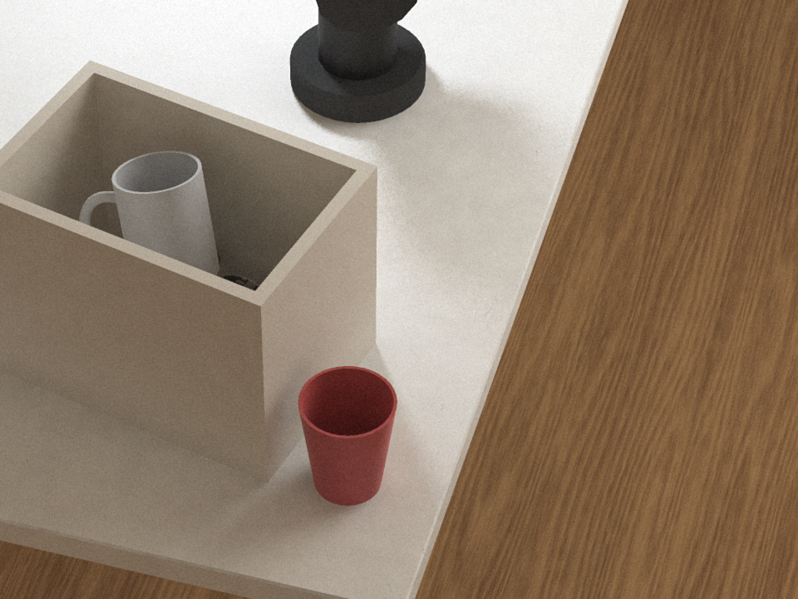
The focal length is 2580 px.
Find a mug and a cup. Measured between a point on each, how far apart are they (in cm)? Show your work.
Mug: pixel (163, 207), depth: about 224.6 cm
Cup: pixel (347, 431), depth: about 229.1 cm
Gap in the image plane: about 25.4 cm
Depth gap = 229.1 - 224.6 = 4.5 cm
Distance = sqrt(gap in the image plane^2 + depth gap^2) = sqrt(25.4^2 + 4.5^2) = 25.8 cm
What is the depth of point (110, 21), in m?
2.753
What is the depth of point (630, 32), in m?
3.918
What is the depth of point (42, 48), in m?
2.718
